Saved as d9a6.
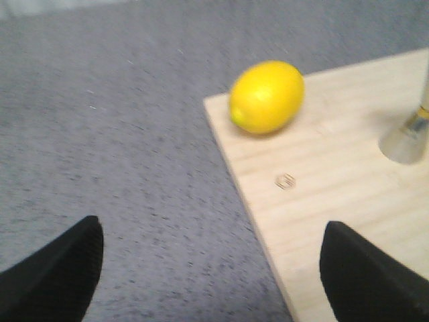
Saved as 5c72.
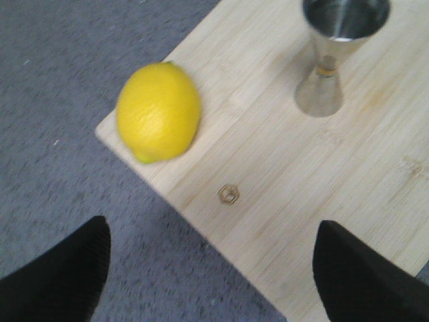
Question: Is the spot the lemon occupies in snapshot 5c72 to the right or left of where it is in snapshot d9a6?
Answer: Left.

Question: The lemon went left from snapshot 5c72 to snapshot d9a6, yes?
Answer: No.

